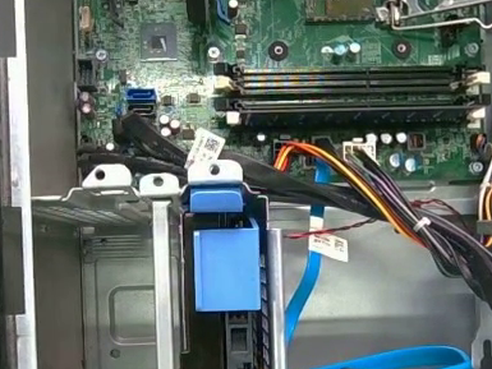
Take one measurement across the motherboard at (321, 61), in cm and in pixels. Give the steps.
True span: about 24.4 cm
Edge pixels: (77, 61), (482, 61)
Apparent span = 482 - 77 = 405 px
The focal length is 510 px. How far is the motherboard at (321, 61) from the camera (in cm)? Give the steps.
Depth = focal length * true span / apparent span = 510 * 24.4 / 405 = 30.7 cm
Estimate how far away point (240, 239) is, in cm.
16.3
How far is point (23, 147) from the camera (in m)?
0.151
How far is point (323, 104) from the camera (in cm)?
29.4
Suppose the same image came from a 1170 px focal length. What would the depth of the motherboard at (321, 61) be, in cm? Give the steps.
Depth = focal length * true span / apparent span = 1170 * 24.4 / 405 = 70.5 cm
